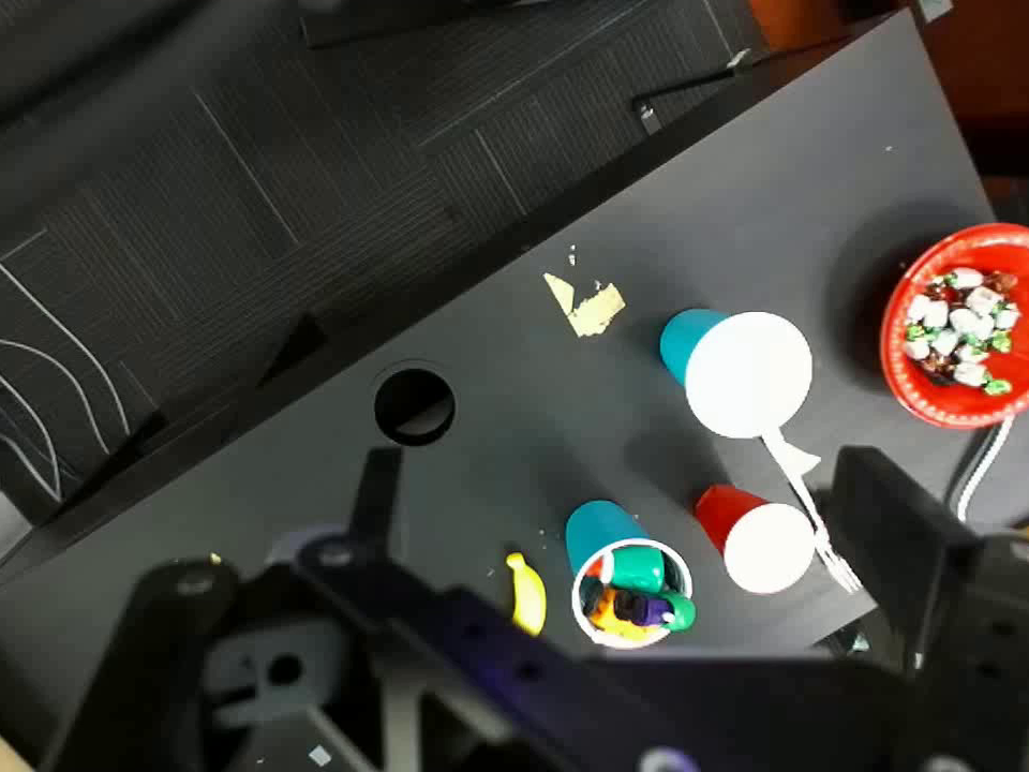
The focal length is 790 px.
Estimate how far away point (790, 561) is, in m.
0.649
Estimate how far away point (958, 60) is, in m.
1.396
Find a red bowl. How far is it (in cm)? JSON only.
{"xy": [1015, 250], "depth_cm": 65.9}
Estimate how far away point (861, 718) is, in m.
0.086
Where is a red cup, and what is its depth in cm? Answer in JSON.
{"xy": [758, 532], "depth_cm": 63.8}
